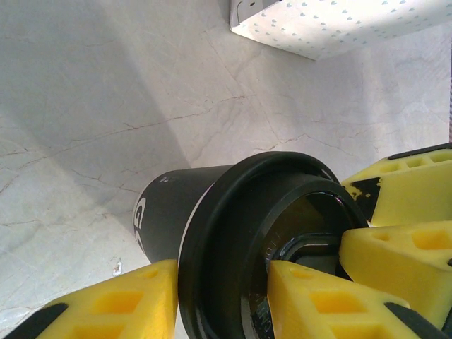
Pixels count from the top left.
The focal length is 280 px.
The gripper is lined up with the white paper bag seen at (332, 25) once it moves 7.8 cm to the right and 8.0 cm up.
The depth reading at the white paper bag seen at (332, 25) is 19.4 cm.
